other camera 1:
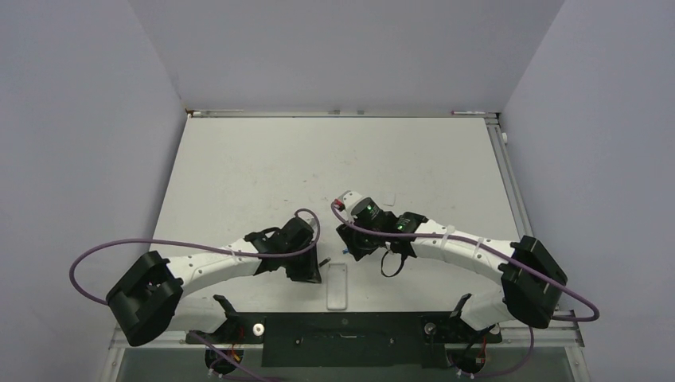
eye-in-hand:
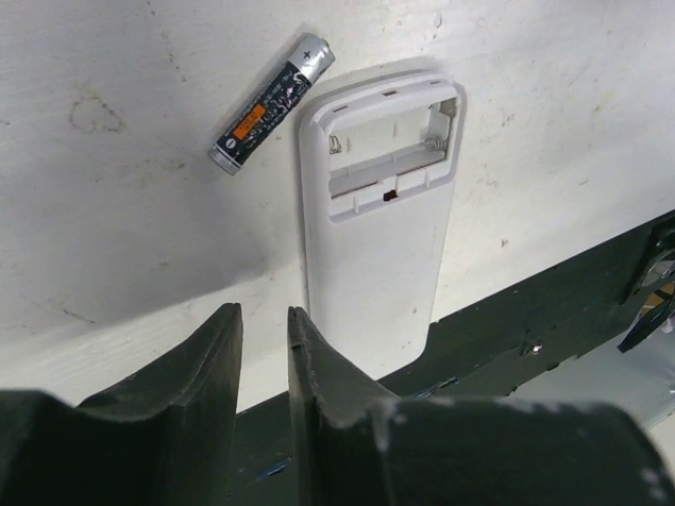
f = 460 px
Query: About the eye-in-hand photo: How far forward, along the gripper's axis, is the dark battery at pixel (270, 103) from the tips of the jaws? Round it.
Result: around 3 centimetres
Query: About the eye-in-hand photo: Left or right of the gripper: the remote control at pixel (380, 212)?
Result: right
